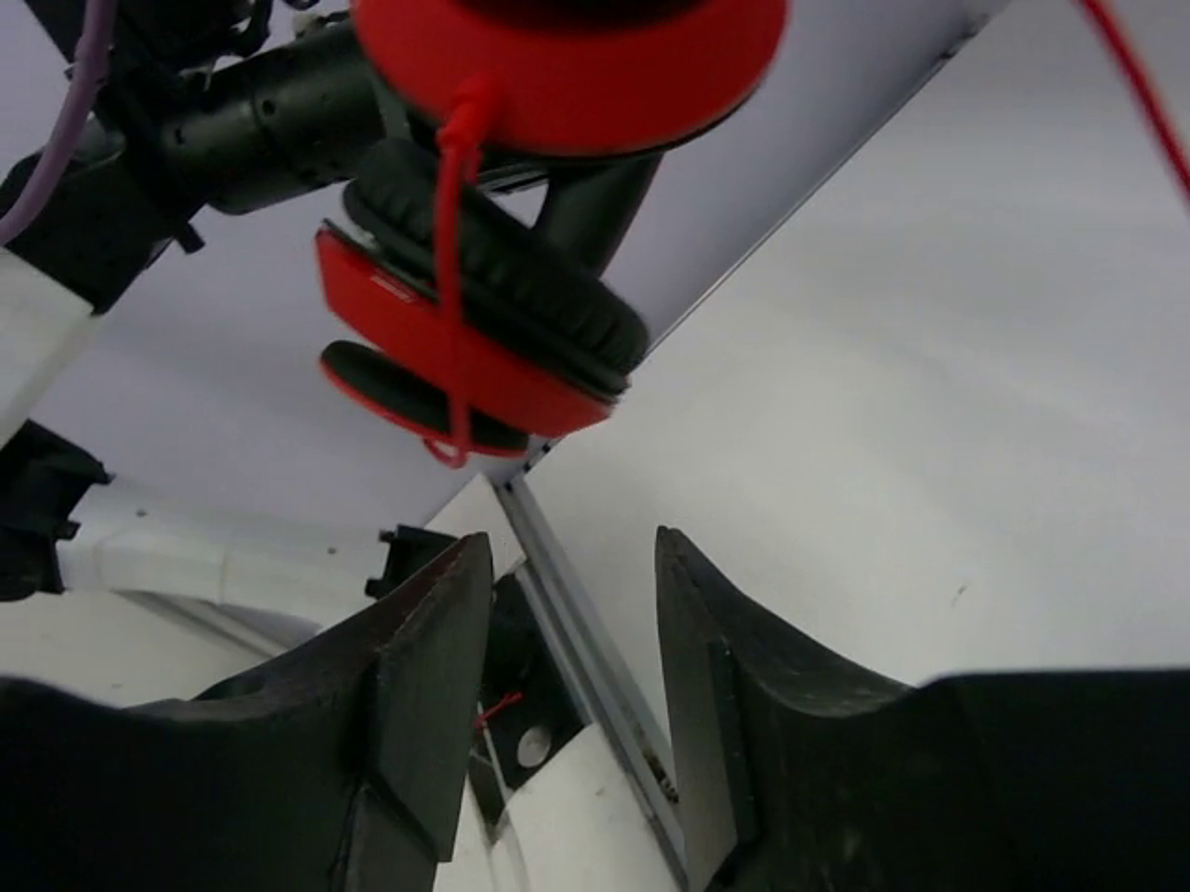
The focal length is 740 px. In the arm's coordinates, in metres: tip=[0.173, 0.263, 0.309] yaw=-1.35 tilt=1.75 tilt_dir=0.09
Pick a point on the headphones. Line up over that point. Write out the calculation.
Headphones: at (502, 339)
Going straight down, the gripper lands: below the image
Gap right in the image ~ 0.005 m
Gap up in the image ~ 0.034 m
Image right, in the arm's axes = (cos(yaw), sin(yaw)) = (cos(-1.35), sin(-1.35)) = (0.219, -0.976)
Image up, in the arm's axes = (-sin(yaw), cos(yaw)) = (0.976, 0.219)
Move = gap right * image right + gap up * image up = 0.005 * (0.219, -0.976) + 0.034 * (0.976, 0.219) = (0.034, 0.003) m
Target = tip + move = (0.173, 0.263) + (0.034, 0.003) = (0.207, 0.266) m
Length of the move = sqrt(0.034**2 + 0.003**2) = 0.034 m
Already lined up (within 0.02 m)? 0.034 >= 0.02, so no
